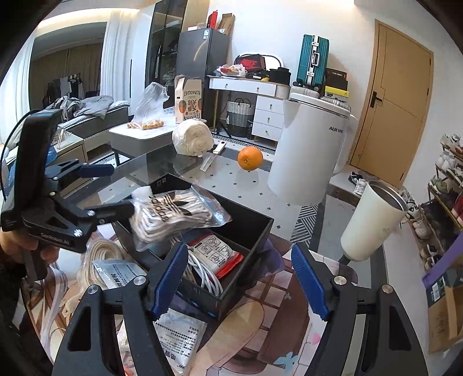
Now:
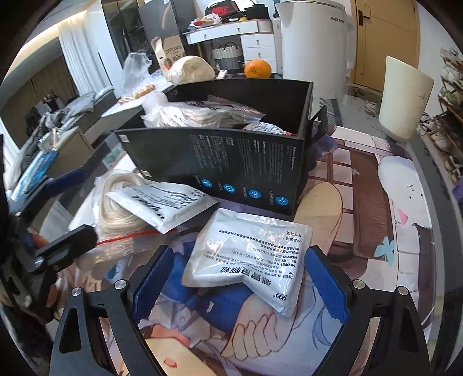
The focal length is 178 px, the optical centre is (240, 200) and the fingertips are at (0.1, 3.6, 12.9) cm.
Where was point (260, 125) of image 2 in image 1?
[215, 241]
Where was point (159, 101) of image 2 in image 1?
[141, 195]
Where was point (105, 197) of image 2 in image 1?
[91, 264]
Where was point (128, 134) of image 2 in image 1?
[115, 225]
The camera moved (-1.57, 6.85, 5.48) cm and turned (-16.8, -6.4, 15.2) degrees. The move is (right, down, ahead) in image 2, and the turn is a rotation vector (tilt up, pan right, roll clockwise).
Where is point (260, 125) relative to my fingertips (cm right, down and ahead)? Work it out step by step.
In image 1: (215, 241)
Lens distortion: too large to triangulate
Estimated depth: about 17.5 cm
Right of the camera: about 2.2 cm
Down from the camera: about -7.9 cm
Offset = (right, down, depth) - fingertips = (2.2, -7.9, 17.5) - (0.1, 3.6, 12.9) = (2.1, -11.5, 4.6) cm
Would the fingertips close on that exact spot? no
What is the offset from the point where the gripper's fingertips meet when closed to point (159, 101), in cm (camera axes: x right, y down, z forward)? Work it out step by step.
In image 1: (141, 195)
Lens distortion: too large to triangulate
Estimated depth: about 14.9 cm
Right of the camera: about -8.3 cm
Down from the camera: about -10.2 cm
Offset = (right, down, depth) - fingertips = (-8.3, -10.2, 14.9) - (0.1, 3.6, 12.9) = (-8.4, -13.8, 2.0) cm
Would the fingertips close on that exact spot? no
